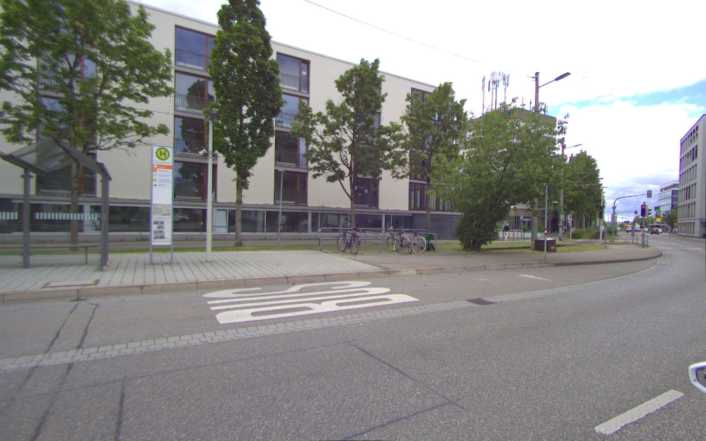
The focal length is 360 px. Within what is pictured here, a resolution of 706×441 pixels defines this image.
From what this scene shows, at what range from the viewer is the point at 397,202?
31644mm

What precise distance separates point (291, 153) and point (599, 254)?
72.0 feet

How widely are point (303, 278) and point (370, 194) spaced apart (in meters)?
24.3

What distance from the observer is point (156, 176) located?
383 inches

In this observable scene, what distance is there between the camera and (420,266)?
35.6 feet

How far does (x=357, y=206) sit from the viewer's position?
91.6 ft

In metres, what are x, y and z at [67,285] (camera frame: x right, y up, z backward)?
(-5.21, -1.09, -6.56)

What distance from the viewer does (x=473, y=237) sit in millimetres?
17338

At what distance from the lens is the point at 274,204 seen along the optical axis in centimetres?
2457

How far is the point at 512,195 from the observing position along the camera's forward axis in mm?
18208

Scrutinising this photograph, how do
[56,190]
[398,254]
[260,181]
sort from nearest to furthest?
[398,254] → [56,190] → [260,181]

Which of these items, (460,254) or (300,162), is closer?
(460,254)

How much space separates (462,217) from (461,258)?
4.79 m

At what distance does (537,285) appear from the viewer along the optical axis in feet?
31.0

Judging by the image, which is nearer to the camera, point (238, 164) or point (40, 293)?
point (40, 293)

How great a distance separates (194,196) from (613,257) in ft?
77.4

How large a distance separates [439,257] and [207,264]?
301 inches

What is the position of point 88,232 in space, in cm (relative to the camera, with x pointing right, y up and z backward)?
(-1437, -47, -1943)

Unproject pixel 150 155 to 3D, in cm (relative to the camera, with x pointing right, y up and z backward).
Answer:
(-547, 174, -967)

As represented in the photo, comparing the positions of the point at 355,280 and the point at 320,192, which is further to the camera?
the point at 320,192

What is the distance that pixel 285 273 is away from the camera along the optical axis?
873 cm

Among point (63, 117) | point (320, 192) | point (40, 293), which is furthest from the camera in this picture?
point (320, 192)

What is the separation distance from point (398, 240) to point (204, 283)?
31.1ft
